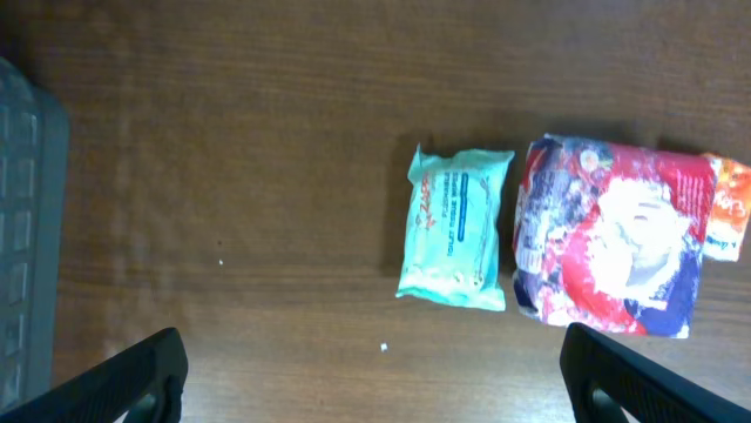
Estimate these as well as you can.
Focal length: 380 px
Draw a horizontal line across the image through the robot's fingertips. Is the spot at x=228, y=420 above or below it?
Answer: below
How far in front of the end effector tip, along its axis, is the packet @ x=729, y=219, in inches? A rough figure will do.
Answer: 7
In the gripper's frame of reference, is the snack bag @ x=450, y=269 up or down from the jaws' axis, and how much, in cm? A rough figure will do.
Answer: down 9
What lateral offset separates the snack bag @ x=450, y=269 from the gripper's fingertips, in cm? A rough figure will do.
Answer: right 5
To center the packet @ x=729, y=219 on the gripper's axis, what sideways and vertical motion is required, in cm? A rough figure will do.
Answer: right 27, down 6
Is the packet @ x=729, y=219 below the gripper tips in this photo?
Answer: no
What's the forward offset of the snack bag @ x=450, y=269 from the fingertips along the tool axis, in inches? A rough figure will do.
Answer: 6
